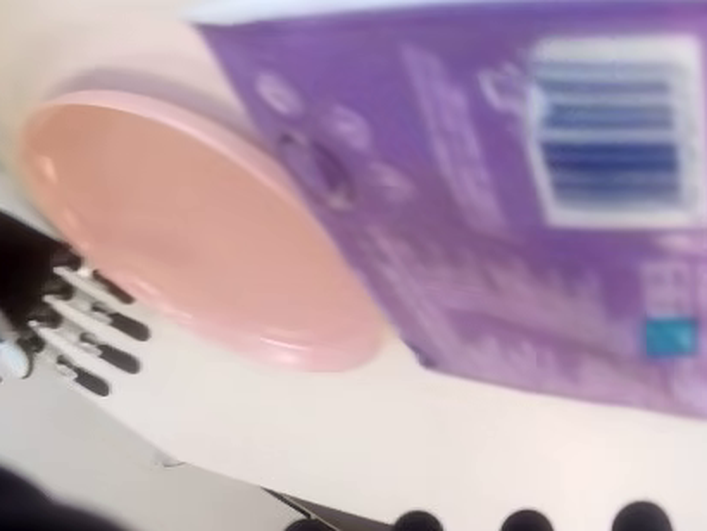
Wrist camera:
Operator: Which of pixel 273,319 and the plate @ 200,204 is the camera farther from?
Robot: That would be pixel 273,319.
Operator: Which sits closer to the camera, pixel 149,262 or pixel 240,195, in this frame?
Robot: Should be pixel 240,195.
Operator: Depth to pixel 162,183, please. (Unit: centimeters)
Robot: Close to 31.2 centimetres.
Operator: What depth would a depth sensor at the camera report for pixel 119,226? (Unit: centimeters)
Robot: 35.9 centimetres.
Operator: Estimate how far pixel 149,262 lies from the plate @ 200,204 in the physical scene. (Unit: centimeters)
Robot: roughly 7.7 centimetres
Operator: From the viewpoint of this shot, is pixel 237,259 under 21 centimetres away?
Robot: No
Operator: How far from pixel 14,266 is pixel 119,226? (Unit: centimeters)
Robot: Estimated: 9.4 centimetres.
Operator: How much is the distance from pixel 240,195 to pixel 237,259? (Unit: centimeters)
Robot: That's roughly 5.4 centimetres.
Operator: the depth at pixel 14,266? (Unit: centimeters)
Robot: The camera is 39.6 centimetres from pixel 14,266.
